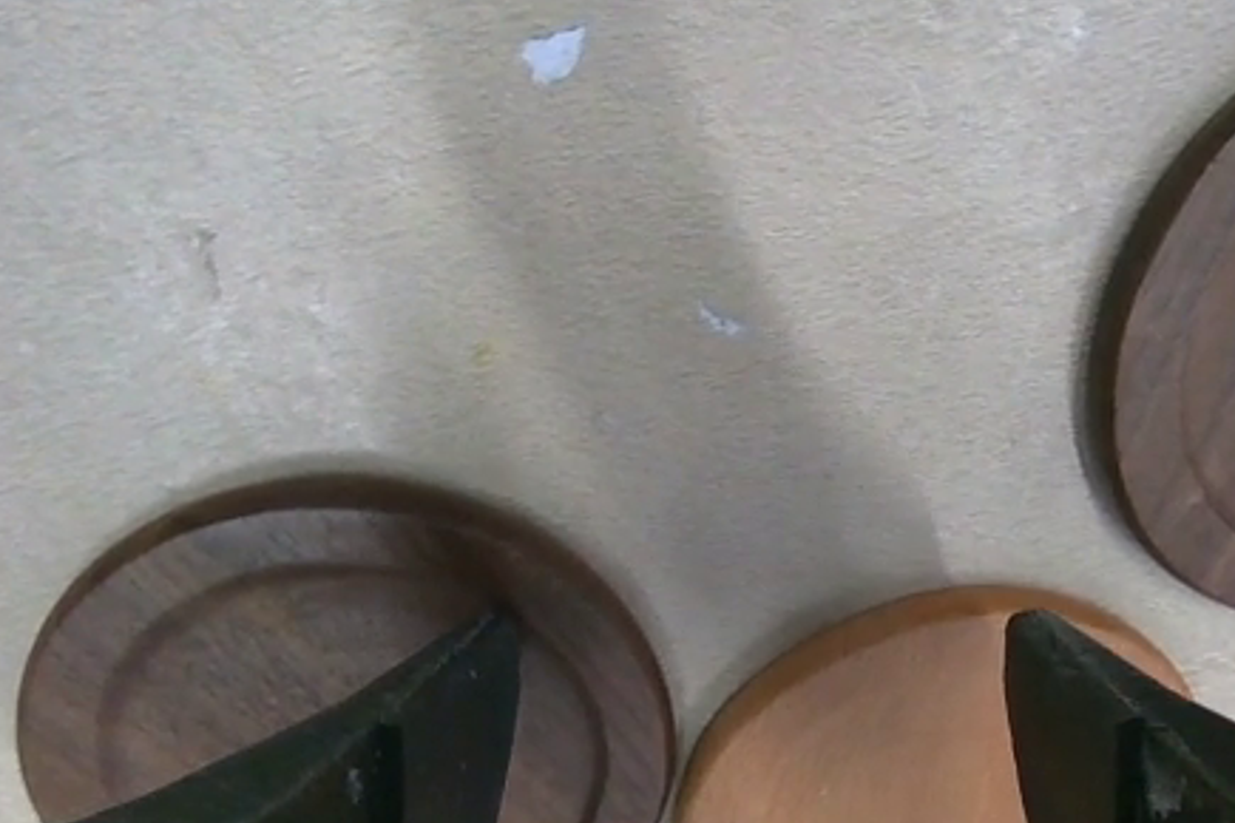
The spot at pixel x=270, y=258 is 0.00m above the floor.
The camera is 0.14m above the floor.
